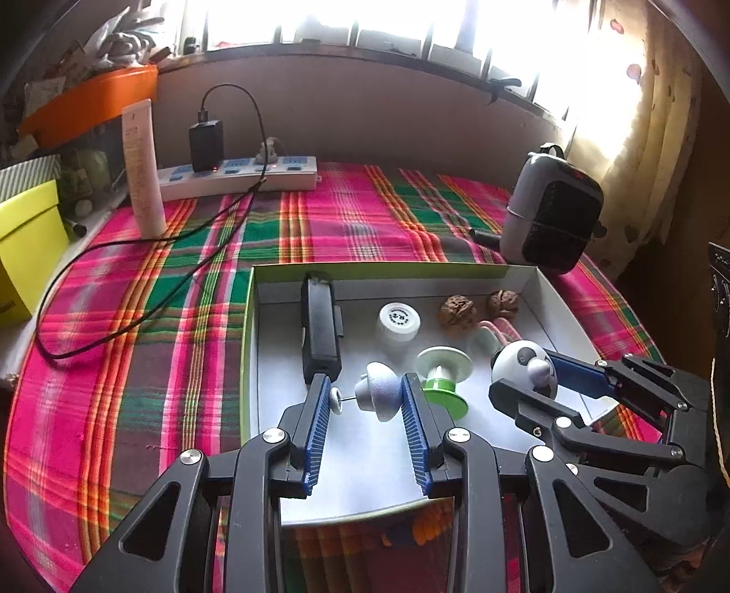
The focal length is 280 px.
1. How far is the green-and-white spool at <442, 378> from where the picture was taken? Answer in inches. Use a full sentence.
The distance between the lens and the green-and-white spool at <442, 378> is 5.6in.
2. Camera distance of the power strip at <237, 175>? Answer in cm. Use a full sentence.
The estimated depth of the power strip at <237, 175> from the camera is 29.2cm.
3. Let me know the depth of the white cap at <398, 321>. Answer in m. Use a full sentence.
In this image, the depth of the white cap at <398, 321> is roughly 0.173m.
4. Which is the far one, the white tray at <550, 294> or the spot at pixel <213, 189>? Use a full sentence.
Of the white tray at <550, 294> and the spot at pixel <213, 189>, the one with the larger depth is the spot at pixel <213, 189>.
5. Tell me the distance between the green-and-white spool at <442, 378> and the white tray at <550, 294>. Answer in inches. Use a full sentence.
The direct distance between the green-and-white spool at <442, 378> and the white tray at <550, 294> works out to 5.8in.
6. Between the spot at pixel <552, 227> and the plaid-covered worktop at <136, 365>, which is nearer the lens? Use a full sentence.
From the camera's viewpoint, the closer of the plaid-covered worktop at <136, 365> and the spot at pixel <552, 227> is the plaid-covered worktop at <136, 365>.
